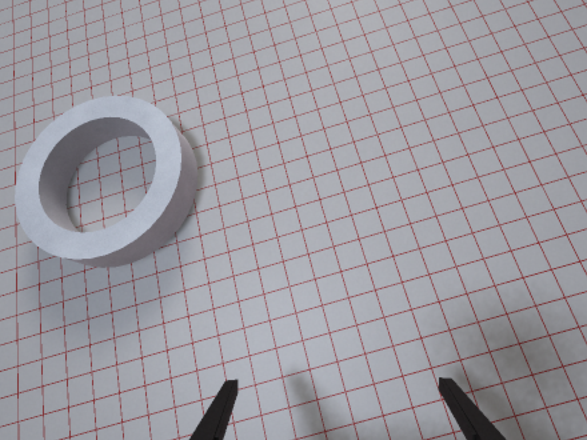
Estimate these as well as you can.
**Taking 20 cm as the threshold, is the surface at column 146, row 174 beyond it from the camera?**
Yes

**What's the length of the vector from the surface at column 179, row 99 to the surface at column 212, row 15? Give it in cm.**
Roughly 7.3 cm.

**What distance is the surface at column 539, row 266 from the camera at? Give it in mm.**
Close to 213 mm.

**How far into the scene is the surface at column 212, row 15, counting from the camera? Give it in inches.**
Estimated at 12.2 in.

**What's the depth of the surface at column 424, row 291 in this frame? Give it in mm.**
That's 220 mm.

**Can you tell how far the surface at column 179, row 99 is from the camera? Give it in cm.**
It's 29.0 cm away.

